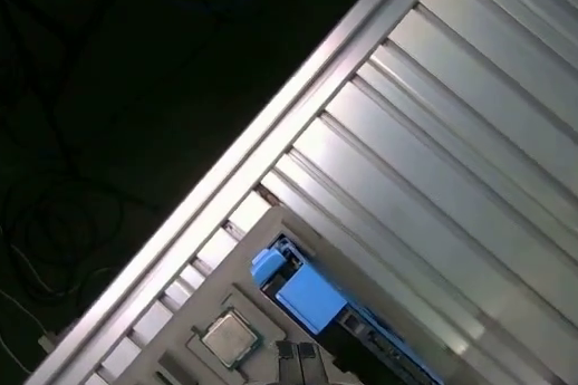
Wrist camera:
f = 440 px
Wider than 2.5 inches? I mean the processor chip. Write 1 for yes and 0 for no.
0
How far from the camera would you say the processor chip is?
13.3 inches.
